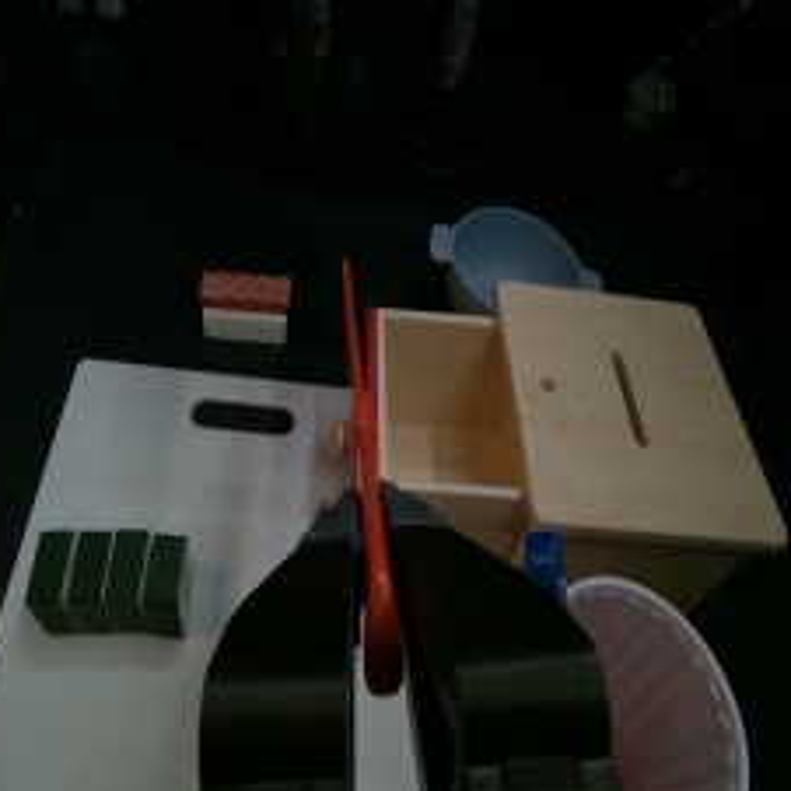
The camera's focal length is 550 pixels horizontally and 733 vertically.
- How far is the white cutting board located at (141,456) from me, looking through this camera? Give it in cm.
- 40.1 cm
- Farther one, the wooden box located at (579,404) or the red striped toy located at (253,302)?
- the red striped toy
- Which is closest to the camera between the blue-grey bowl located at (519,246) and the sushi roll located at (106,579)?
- the sushi roll
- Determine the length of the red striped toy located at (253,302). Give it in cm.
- 6.9 cm
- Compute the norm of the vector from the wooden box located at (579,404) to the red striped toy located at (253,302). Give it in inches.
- 10.3 in
